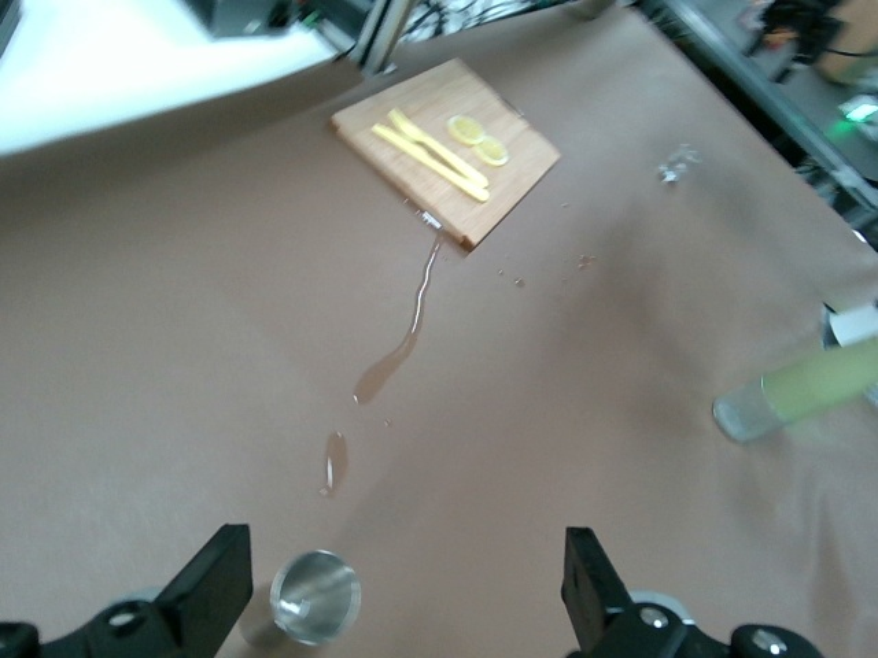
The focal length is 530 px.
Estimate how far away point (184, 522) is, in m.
0.382
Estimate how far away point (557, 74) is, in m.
1.065
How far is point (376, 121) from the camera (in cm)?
67.9
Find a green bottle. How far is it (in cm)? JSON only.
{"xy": [810, 391], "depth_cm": 65.4}
